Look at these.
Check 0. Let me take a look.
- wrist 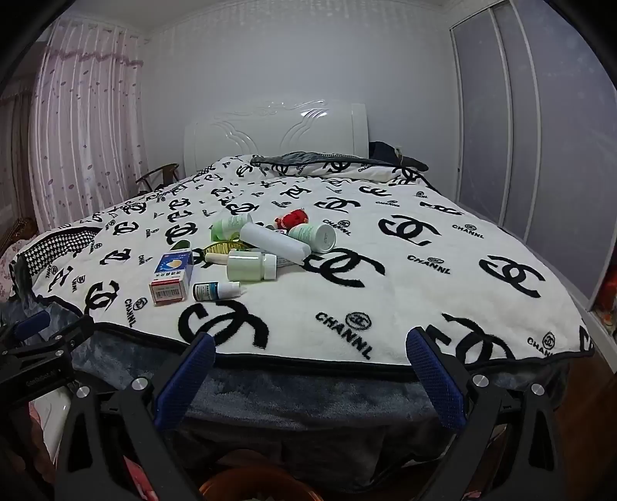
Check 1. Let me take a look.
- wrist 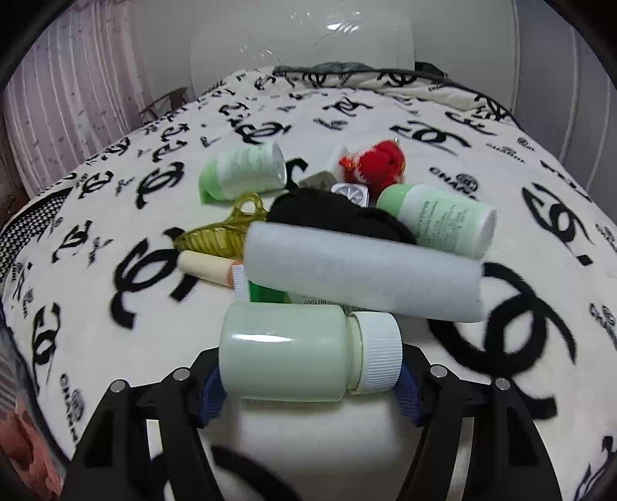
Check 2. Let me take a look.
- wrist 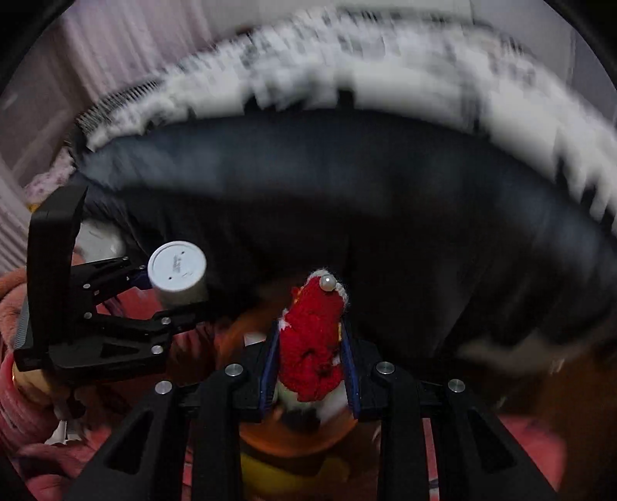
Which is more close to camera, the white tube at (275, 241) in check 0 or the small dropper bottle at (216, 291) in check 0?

the small dropper bottle

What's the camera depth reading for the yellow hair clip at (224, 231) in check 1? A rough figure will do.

155 millimetres

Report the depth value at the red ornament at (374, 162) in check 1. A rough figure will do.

168 millimetres

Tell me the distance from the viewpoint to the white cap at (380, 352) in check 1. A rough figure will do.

84 millimetres

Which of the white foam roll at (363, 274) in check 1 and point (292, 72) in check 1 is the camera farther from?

point (292, 72) in check 1

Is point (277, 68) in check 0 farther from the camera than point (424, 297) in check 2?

yes

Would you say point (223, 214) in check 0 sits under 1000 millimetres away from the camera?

yes

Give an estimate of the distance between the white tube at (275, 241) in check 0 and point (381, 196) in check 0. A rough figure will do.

403 millimetres

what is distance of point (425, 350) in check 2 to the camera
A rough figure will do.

211 millimetres

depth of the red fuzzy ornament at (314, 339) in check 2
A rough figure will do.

106 millimetres

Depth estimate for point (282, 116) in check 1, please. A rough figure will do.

377 millimetres

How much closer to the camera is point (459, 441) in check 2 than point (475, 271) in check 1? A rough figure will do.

48 millimetres

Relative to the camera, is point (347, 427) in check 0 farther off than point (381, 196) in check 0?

no

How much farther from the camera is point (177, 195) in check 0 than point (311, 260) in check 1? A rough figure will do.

790 millimetres

